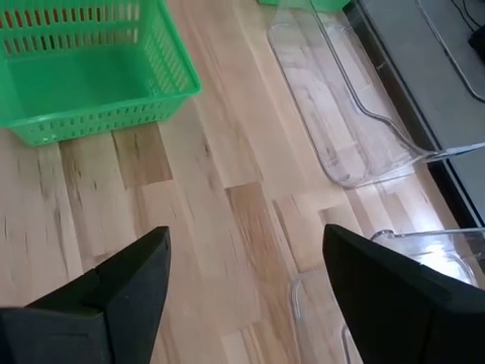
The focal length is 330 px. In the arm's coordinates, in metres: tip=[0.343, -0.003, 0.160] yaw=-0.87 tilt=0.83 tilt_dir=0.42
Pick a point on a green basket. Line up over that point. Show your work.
Green basket: pixel (86, 69)
Going straight down, the gripper lands at: (173, 293)
Error right in the image ≈ -0.097 m
Error up in the image ≈ 0.198 m
Image right, in the arm's axes = (cos(yaw), sin(yaw)) = (cos(-0.87), sin(-0.87)) = (0.645, -0.764)
Image up, in the arm's axes = (-sin(yaw), cos(yaw)) = (0.764, 0.645)
Move = error right × image right + error up × image up = -0.097 × (0.645, -0.764) + 0.198 × (0.764, 0.645) = (0.089, 0.202) m
Target = tip + move = (0.343, -0.003) + (0.089, 0.202) = (0.432, 0.199) m
Length of the move = √(0.089² + 0.202²) = 0.221 m
Lined up before the move (within 0.02 m)? 0.221 ≥ 0.02, so no
